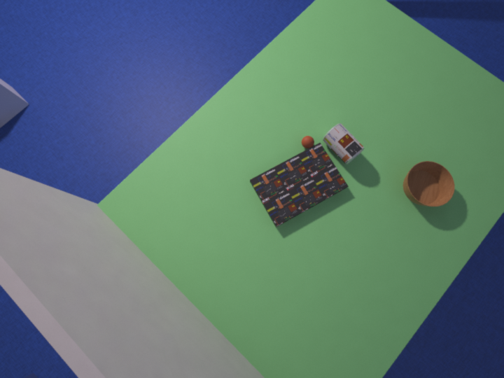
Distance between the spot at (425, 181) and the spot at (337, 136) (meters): 0.316
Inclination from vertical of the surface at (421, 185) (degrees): 90
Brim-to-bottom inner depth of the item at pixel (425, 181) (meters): 0.049
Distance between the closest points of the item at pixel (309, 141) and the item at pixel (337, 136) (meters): 0.027
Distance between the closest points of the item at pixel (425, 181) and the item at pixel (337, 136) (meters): 0.144
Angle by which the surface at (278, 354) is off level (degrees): 0
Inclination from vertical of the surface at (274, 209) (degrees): 90
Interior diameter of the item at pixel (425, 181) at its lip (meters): 0.135
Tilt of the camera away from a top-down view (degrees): 14
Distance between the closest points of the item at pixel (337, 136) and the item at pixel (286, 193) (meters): 0.011
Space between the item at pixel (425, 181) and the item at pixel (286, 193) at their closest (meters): 0.166
